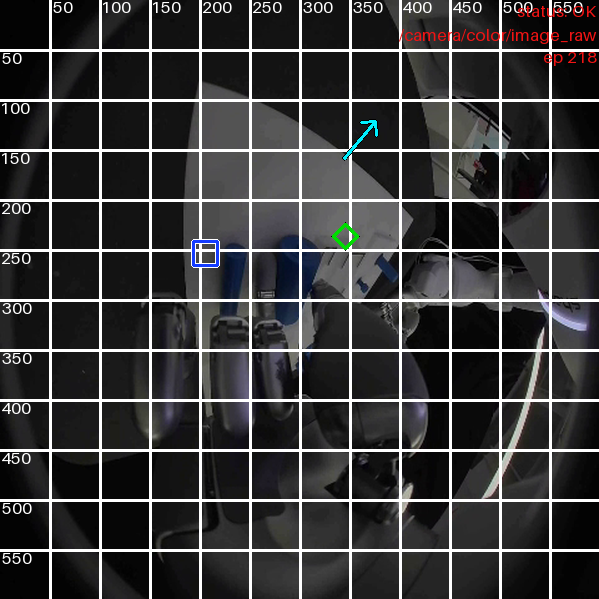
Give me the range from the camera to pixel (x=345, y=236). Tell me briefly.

Looking through the camera, pixel (x=345, y=236) is about 15.6 cm away.

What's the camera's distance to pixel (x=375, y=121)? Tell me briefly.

In this image, the depth of pixel (x=375, y=121) is roughly 9.2 cm.

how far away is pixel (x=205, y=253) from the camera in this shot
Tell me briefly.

Pixel (x=205, y=253) has a depth from the camera of 8.7 cm.

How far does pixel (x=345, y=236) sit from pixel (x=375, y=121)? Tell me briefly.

From pixel (x=375, y=121) to pixel (x=345, y=236) it is 8.9 cm.

